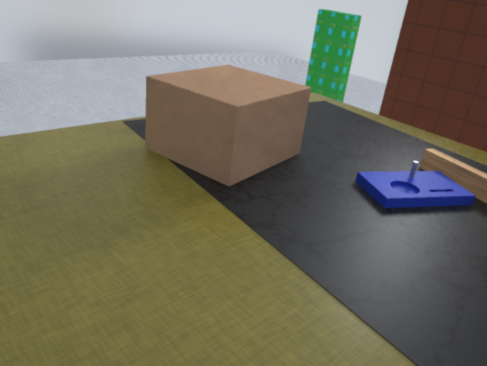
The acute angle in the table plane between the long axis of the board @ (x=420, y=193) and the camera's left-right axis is 15 degrees.
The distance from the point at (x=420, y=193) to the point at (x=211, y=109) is 22.6 centimetres.
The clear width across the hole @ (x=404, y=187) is 3.0 centimetres.
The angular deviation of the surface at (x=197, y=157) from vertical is 0 degrees.
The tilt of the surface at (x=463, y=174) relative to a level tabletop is 90 degrees.
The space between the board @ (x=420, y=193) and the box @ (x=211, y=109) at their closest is 8.1 centimetres.
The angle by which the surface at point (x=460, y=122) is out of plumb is 0 degrees.
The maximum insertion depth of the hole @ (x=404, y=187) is 0.5 centimetres.
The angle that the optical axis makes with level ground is 26 degrees.
